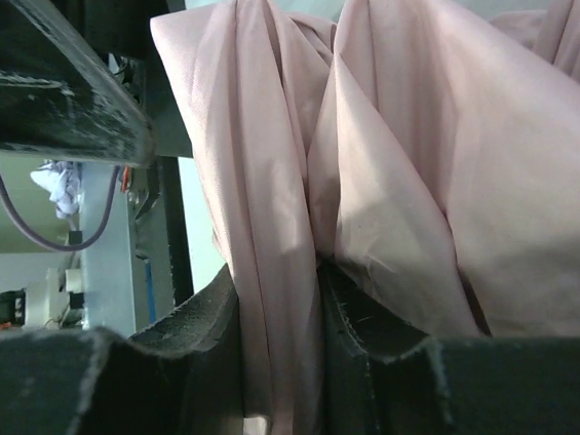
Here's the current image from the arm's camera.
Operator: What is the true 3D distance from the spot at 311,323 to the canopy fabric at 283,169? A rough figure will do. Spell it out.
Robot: Four centimetres.
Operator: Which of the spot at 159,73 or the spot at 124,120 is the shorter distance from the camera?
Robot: The spot at 124,120.
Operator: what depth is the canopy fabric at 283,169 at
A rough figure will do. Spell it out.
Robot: Twelve centimetres.
